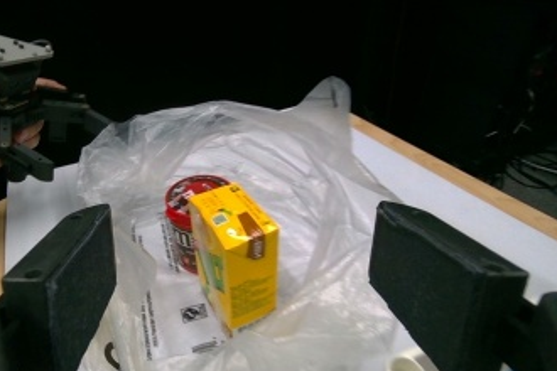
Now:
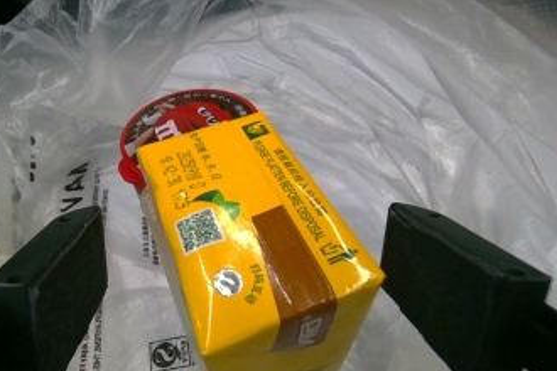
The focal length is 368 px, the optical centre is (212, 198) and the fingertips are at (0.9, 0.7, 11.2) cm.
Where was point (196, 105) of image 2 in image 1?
[201, 182]
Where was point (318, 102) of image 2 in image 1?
[261, 177]
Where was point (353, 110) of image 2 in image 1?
[279, 180]
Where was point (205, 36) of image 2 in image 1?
[198, 145]
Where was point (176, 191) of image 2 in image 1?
[209, 209]
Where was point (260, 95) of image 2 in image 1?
[229, 176]
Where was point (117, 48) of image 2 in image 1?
[157, 153]
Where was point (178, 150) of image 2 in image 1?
[206, 197]
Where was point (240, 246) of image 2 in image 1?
[234, 223]
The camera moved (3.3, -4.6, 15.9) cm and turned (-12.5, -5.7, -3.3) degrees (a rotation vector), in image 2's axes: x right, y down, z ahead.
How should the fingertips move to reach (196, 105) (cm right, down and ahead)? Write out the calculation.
Match in image 1: (201, 182)
Lens distortion: small
Corrected for the turn = (201, 182) rotated by (12.5, 5.7, 3.3) degrees = (241, 100)
Parallax in x = 241 - 196 = 45 px
Pixels from centre = 241 - 212 = 29 px
Depth = (focal length * move right - pixels from centre * move ahead) / parallax = (368 * 3.3 - 29 * 15.9) / 45 = (1214.4 - 461.1) / 45 = 753.3 / 45 = 16.7 cm
Right of the camera = (x - centre x) * depth / focal length = (196 - 212) * 16.7 / 368 = -0.7 cm
Down from the camera = (y - centre y) * depth / focal length = (105 - 198) * 16.7 / 368 = -4.2 cm
From the fingertips = (right, down, depth) - fingertips = (-0.7, -4.2, 16.7) - (0.9, 0.7, 11.2) = (-1.6, -4.9, 5.5) cm
Would the fingertips close on that exact spot? no
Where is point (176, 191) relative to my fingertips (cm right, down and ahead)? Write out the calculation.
Match in image 1: (209, 209)
Lens distortion: small
Corrected for the turn = (209, 209) rotated by (12.5, 5.7, 3.3) degrees = (248, 129)
Parallax in x = 248 - 176 = 72 px
Pixels from centre = 248 - 212 = 36 px
Depth = (focal length * move right - pixels from centre * move ahead) / parallax = (368 * 3.3 - 36 * 15.9) / 72 = (1214.4 - 572.4) / 72 = 642 / 72 = 8.9 cm
Right of the camera = (x - centre x) * depth / focal length = (176 - 212) * 8.9 / 368 = -0.9 cm
Down from the camera = (y - centre y) * depth / focal length = (191 - 198) * 8.9 / 368 = -0.2 cm
From the fingertips = (right, down, depth) - fingertips = (-0.9, -0.2, 8.9) - (0.9, 0.7, 11.2) = (-1.8, -0.9, -2.3) cm
Would the fingertips close on that exact spot? maybe
